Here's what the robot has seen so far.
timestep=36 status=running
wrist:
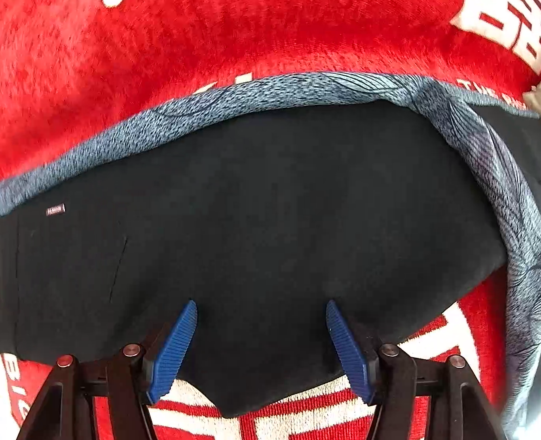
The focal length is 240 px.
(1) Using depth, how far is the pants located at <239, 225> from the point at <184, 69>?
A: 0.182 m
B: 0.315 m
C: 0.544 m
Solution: A
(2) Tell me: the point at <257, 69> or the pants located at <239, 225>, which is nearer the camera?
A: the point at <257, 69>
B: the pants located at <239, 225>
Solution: B
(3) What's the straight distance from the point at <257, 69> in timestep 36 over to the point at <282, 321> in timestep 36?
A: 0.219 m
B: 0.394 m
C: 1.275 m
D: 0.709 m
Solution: A
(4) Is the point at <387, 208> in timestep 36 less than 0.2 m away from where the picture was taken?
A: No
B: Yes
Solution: B
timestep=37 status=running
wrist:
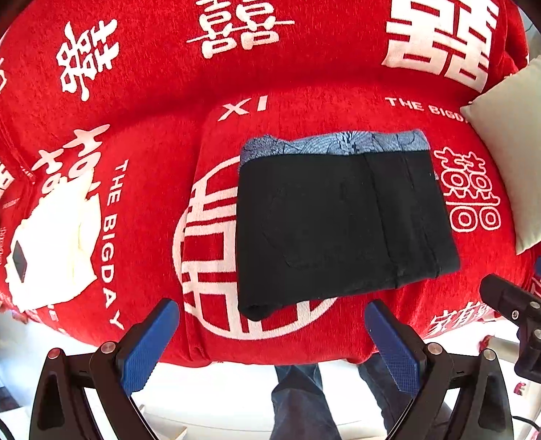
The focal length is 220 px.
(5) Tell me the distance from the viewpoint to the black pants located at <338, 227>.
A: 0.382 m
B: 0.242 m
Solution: B
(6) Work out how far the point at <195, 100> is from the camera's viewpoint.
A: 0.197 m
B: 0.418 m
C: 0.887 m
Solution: B
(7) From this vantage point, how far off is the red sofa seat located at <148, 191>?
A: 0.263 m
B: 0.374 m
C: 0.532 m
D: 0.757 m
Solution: B
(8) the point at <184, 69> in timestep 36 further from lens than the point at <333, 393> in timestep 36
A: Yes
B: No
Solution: A
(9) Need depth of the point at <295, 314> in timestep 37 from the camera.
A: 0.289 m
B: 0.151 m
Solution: A
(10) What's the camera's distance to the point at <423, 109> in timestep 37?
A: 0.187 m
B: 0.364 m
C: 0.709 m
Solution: B
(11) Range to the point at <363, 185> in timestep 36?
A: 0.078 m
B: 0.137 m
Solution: B
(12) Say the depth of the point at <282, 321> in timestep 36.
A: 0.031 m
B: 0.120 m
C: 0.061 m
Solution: B
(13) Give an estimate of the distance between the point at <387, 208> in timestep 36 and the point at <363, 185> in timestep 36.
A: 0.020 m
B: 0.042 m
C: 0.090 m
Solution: A
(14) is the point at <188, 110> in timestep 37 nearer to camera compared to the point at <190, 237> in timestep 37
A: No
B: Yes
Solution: A
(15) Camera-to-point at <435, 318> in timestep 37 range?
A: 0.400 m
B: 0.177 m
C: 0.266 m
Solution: C
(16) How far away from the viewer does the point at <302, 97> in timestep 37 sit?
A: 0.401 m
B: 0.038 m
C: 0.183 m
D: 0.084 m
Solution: A
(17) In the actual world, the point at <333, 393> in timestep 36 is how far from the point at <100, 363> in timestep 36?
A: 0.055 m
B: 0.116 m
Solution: B
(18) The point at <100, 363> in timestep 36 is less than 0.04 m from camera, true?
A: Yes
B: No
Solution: B
